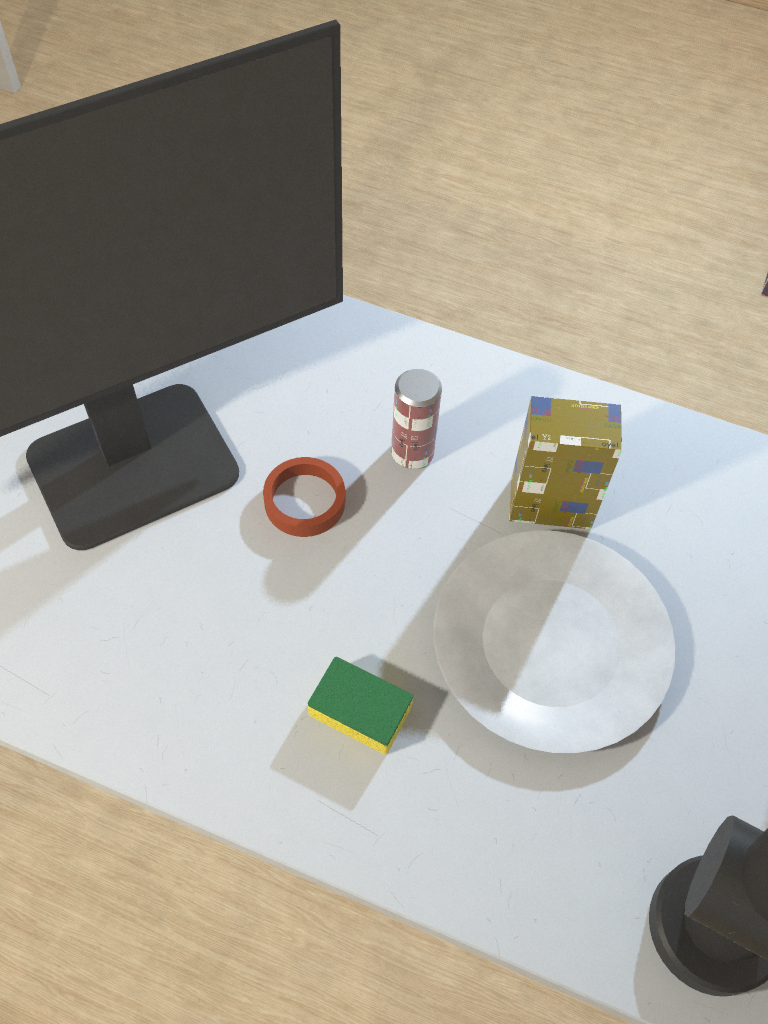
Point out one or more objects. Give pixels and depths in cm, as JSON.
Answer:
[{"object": "plate", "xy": [554, 641], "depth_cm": 115.2}, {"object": "can", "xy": [415, 418], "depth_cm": 117.5}]

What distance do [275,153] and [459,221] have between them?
181.5cm

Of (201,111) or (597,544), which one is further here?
(597,544)

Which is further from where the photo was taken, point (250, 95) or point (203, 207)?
point (203, 207)

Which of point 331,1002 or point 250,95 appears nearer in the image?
point 250,95

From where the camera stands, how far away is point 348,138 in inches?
113.27

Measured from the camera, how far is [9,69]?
9.430 feet

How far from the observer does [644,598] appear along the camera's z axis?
3.831 ft

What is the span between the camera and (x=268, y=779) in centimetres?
106.9

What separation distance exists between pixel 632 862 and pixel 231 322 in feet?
2.29

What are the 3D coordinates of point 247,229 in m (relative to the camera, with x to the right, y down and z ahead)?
(-0.136, -0.282, 1.042)

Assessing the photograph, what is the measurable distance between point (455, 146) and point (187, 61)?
2.745 ft

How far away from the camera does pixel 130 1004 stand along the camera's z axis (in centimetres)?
175.7

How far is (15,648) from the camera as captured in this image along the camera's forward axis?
3.723 ft

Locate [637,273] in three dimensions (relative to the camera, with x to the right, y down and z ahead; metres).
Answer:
(0.641, -0.603, 2.647)

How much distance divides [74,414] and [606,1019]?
1.32 meters

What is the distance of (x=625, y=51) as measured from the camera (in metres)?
3.11

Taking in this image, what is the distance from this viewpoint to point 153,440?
1267 mm
